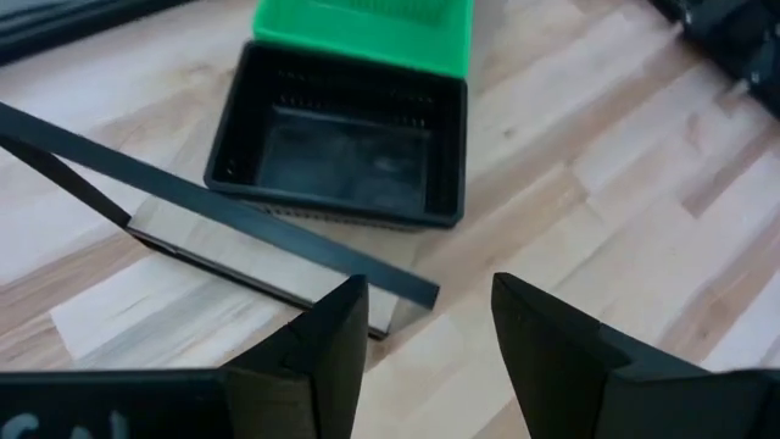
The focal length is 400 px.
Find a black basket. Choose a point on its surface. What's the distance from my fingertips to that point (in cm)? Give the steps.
Where the fingertips would meet: at (430, 293), depth ≈ 11.0 cm
Black basket: at (339, 142), depth ≈ 31.4 cm
Forward = object depth - fingertip depth = 31.4 - 11.0 = 20.4 cm
Right of the fingertips ≈ -5.3 cm
Down from the fingertips ≈ -8.4 cm
Total distance = sqrt(forward^2 + right^2 + down^2) = sqrt(20.4^2 + (-5.3)^2 + (-8.4)^2) = 22.7 cm
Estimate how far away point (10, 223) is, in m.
0.304
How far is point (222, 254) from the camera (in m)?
0.281
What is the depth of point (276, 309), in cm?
31.5
